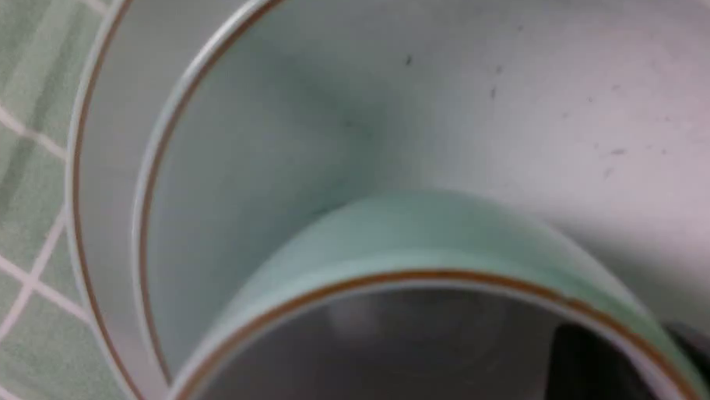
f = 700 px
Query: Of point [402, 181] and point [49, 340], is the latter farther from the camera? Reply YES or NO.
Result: YES
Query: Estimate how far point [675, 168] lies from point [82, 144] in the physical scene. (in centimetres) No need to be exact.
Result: 13 cm
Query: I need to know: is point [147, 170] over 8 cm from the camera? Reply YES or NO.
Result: YES
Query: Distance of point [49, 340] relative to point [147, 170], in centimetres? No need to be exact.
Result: 7 cm
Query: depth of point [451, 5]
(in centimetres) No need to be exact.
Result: 15 cm
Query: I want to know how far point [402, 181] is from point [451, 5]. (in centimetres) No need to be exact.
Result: 4 cm
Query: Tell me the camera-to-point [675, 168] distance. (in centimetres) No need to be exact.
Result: 15 cm
